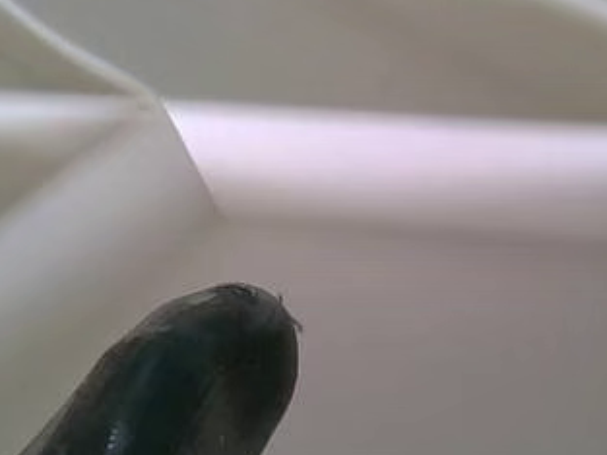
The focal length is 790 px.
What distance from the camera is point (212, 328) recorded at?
3.24 inches

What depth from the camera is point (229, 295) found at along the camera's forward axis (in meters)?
0.095

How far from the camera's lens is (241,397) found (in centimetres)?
8.4

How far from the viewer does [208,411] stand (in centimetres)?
7.3

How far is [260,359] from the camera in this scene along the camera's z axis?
8.9 centimetres

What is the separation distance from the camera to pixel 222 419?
0.078m

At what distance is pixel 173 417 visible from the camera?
68 mm
